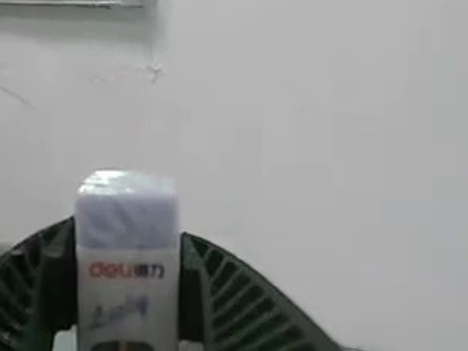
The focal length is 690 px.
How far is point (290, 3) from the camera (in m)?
0.51
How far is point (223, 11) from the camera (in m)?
0.56
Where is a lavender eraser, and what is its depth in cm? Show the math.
Pixel: (126, 350)
Endpoints: (77, 320), (177, 320)
Span in pixels = 177 - 77 = 100 px
Physical span ~ 1.7 cm
Distance from the camera = focal length * physical span / span in pixels = 690 * 1.7 / 100 = 11.7 cm
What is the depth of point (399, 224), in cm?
45.2
